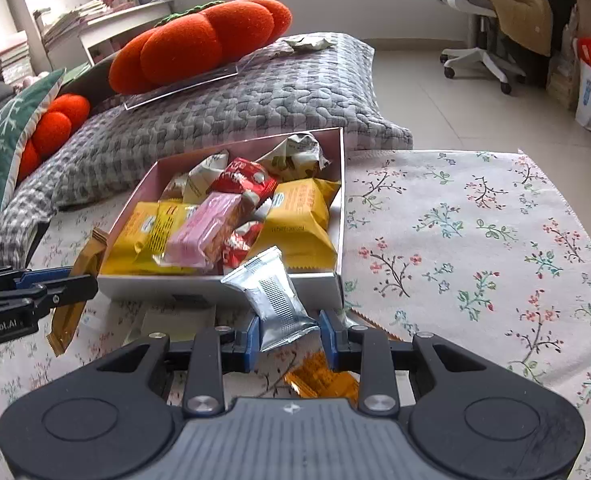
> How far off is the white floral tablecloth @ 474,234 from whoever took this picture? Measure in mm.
It's 245 mm away.
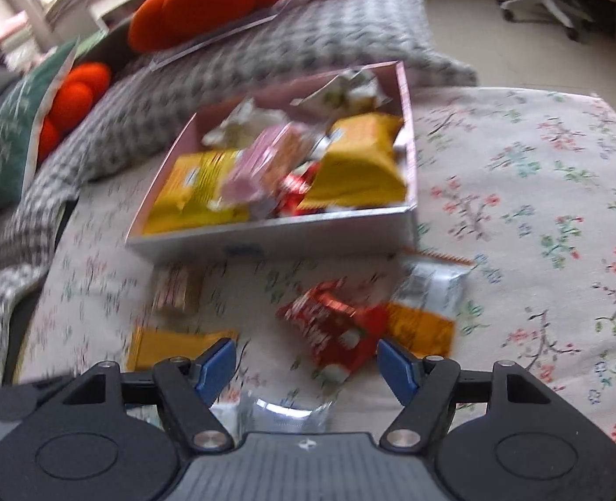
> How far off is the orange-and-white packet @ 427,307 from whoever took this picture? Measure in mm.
It's 180 mm away.
